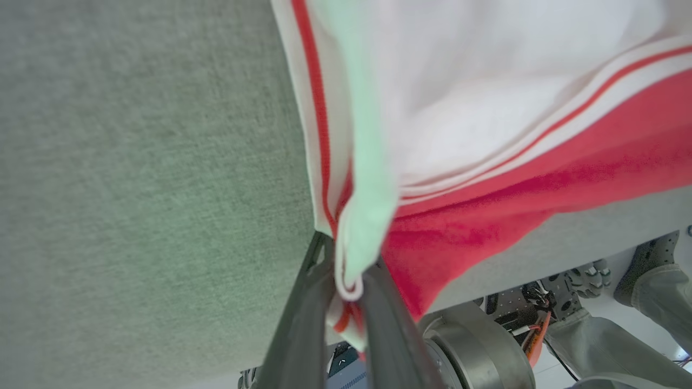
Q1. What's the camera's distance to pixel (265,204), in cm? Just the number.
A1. 8.4

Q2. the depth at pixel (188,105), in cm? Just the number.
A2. 6.8

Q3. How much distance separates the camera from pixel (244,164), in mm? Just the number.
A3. 77

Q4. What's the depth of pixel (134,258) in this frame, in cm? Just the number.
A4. 8.4

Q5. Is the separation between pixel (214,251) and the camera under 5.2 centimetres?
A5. nope

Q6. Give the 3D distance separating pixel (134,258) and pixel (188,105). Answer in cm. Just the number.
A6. 5.5

